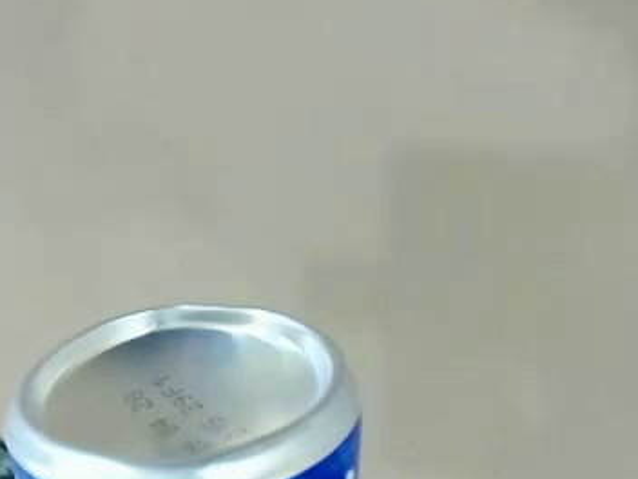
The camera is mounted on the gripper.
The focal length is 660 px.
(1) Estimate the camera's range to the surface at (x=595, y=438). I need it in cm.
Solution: Roughly 24.9 cm from the viewpoint.
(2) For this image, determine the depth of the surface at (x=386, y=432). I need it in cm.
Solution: I'd say 28.1 cm.
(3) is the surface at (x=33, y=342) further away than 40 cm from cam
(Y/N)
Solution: N
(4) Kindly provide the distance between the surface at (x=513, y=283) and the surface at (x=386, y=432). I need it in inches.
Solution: Close to 3.5 in.
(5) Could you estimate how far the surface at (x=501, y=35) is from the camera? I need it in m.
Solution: Close to 0.221 m.
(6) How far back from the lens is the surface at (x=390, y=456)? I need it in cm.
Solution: Maybe 28.4 cm.
